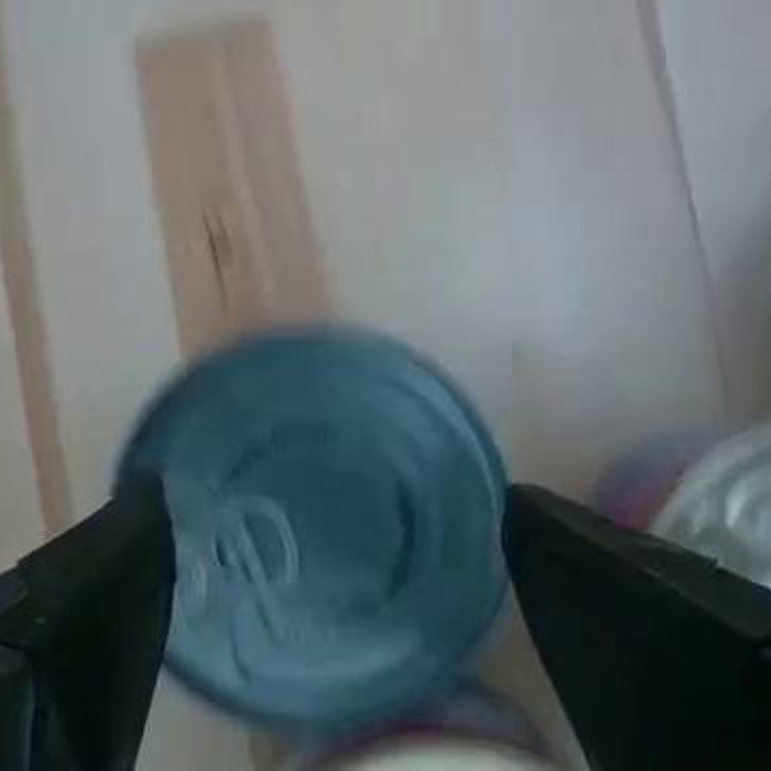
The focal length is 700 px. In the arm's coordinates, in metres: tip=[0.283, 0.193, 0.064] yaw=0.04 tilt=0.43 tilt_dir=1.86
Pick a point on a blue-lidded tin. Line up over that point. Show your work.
Blue-lidded tin: at (313, 510)
Going straight down, the gripper lands at: (355, 492)
Offset right in the picture ≈ -0.008 m
Offset up in the picture ≈ -0.005 m
Picture right, in the arm's axes = (cos(yaw), sin(yaw)) = (cos(0.04), sin(0.04)) = (0.999, 0.040)
Picture up, in the arm's axes = (-sin(yaw), cos(yaw)) = (-0.040, 0.999)
Move = offset right × picture right + offset up × picture up = -0.008 × (0.999, 0.040) + (-0.005) × (-0.040, 0.999) = (-0.008, -0.005) m
Goal = tip + move = (0.283, 0.193) + (-0.008, -0.005) = (0.275, 0.188) m
Length of the move = √((-0.008)² + (-0.005)²) = 0.009 m
Lined up already (within 0.02 m)? 0.009 < 0.02, so yes
